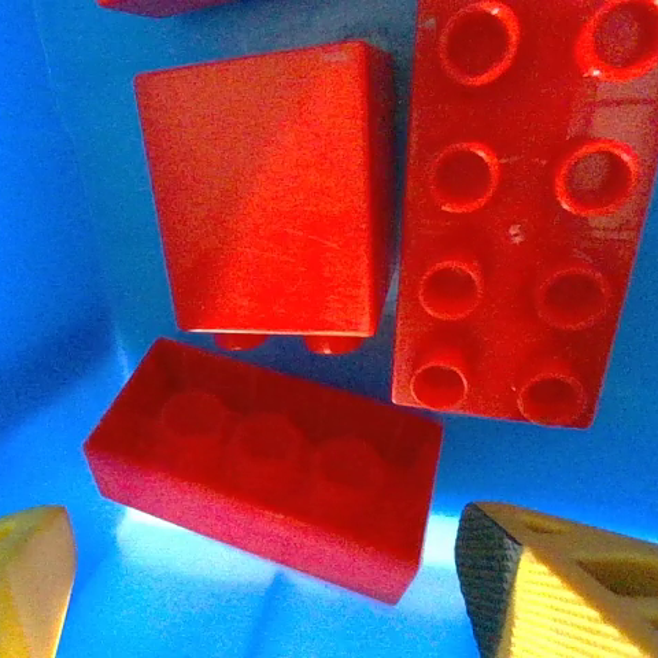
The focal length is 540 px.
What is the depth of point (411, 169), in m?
0.075
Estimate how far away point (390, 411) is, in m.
0.096
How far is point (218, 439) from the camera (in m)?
0.093
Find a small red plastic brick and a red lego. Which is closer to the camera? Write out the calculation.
Small red plastic brick: at (296, 472), depth ≈ 8.8 cm
Red lego: at (543, 102), depth ≈ 6.7 cm
Comparison: 6.7 < 8.8
Answer: red lego
